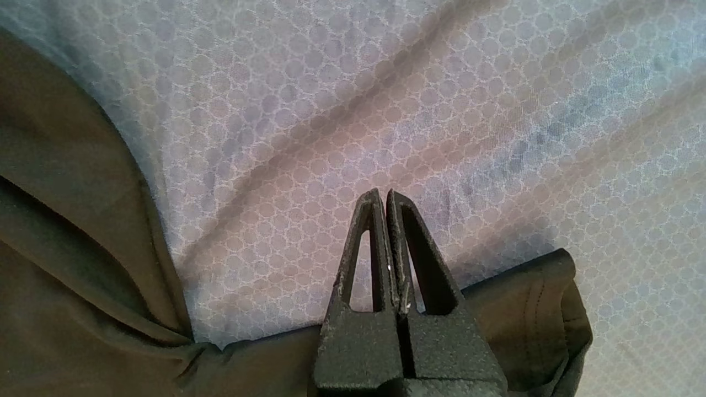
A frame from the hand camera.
The spot at pixel (685, 206) is at a depth of 0.172 metres.
The direct distance between the spot at pixel (53, 366) and the spot at pixel (494, 69) works out to 0.230 metres.
From where the picture was taken, the spot at pixel (53, 366) is about 0.159 metres away.
How much farther the spot at pixel (682, 349) is than the spot at pixel (494, 69) from the camera: 0.065 metres.
Between the spot at pixel (45, 375) and the spot at pixel (167, 57), the more distant from the lens is the spot at pixel (45, 375).
From the viewpoint of this photo, the spot at pixel (643, 254) is 0.179 metres away.
From the spot at pixel (685, 206) to the spot at pixel (643, 254) it is 0.030 metres.
